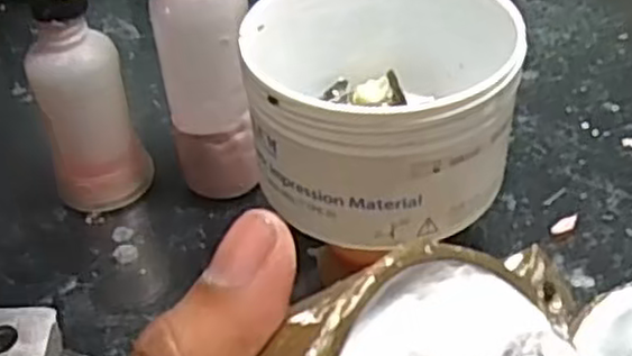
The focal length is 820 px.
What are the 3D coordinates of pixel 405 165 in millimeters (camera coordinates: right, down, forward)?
(27, -4, 250)

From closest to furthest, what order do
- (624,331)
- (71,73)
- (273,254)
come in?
(273,254) → (624,331) → (71,73)

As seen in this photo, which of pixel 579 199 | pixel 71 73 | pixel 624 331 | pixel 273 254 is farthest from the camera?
pixel 579 199

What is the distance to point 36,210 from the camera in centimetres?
36.5

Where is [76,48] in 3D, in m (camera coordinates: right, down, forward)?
(-0.094, -0.051, 0.323)

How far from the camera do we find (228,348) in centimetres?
13.4

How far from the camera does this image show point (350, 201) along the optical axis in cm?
26.1

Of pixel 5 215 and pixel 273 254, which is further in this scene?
pixel 5 215

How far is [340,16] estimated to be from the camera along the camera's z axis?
31.3 centimetres

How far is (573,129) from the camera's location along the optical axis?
39.5 centimetres

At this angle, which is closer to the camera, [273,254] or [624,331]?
[273,254]

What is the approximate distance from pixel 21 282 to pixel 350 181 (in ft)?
0.523

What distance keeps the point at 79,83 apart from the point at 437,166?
151 millimetres

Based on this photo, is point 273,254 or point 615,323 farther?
point 615,323

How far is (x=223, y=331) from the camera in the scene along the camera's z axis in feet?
0.442

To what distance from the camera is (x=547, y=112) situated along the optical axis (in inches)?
15.99

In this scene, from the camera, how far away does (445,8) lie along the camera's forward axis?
30.4 cm

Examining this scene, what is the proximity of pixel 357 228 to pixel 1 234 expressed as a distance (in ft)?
0.572

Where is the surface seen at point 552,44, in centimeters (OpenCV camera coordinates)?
(12.9, -7.2, 45.0)

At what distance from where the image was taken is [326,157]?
0.256 metres

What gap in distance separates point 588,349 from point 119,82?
0.689 feet

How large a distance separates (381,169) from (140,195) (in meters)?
0.158

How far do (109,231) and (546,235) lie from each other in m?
0.186
